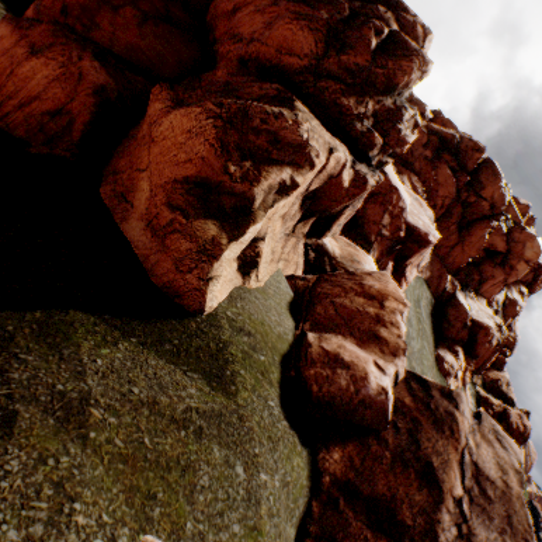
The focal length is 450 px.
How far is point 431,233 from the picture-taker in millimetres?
23209

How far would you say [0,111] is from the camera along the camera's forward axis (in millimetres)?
9749

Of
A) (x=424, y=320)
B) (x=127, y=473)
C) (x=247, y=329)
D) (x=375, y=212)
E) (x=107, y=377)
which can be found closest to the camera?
(x=127, y=473)

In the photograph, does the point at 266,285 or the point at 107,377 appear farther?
the point at 266,285

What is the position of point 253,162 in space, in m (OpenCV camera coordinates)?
(-0.28, -1.66, 6.73)

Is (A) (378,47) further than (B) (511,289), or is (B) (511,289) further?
(B) (511,289)

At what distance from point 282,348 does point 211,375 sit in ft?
5.27

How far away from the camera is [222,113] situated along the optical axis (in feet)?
21.6

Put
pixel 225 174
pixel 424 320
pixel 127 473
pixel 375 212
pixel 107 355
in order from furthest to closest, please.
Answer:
1. pixel 424 320
2. pixel 375 212
3. pixel 225 174
4. pixel 107 355
5. pixel 127 473

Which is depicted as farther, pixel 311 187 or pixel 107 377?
pixel 311 187

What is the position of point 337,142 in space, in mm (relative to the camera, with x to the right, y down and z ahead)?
(1213, -2410, 8405)

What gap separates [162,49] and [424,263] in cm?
2054

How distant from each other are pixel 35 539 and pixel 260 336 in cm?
356

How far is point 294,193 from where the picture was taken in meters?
7.51

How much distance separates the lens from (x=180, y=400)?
4363mm

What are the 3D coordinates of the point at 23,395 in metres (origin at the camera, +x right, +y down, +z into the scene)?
(-2.04, 1.01, 3.56)

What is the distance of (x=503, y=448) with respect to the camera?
7.14 meters

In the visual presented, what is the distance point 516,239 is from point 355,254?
56.0 metres

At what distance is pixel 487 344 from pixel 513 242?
53.0ft

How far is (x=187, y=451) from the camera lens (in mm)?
4028

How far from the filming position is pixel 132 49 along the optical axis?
10453 mm

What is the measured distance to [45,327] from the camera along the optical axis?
4.49 metres

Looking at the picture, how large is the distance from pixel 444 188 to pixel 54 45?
40526 mm
